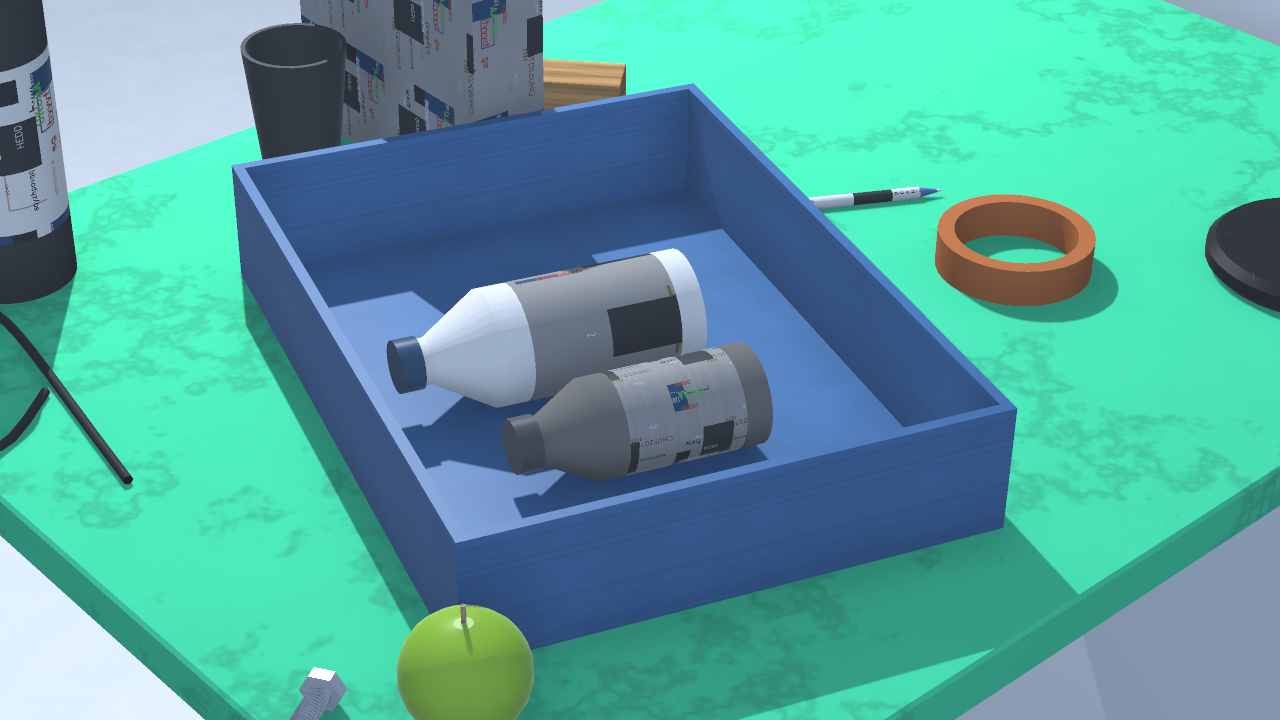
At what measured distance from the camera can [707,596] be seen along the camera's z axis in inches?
46.66

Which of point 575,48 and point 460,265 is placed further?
point 575,48

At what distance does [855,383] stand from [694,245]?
0.586 feet

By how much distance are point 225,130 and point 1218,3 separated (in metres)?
1.974

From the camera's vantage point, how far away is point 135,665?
2.449 metres

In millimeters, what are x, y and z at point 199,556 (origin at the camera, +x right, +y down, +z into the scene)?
(-225, 100, 1215)

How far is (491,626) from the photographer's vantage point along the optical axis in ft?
3.549

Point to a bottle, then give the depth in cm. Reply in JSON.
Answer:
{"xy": [556, 330], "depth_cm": 129.6}

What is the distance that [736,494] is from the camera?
1.158m

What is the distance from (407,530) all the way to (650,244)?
0.358 metres

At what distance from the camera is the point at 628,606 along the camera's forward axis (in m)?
1.167

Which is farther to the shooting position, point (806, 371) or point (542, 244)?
point (542, 244)

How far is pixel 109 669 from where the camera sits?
8.017 ft

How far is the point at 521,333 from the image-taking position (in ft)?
4.232

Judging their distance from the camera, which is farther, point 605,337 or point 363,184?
point 363,184

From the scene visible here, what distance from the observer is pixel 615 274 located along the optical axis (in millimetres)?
1321

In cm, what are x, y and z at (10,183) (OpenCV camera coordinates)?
(-36.4, -10.2, 138.0)

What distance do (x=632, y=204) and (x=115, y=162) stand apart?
199.3 centimetres
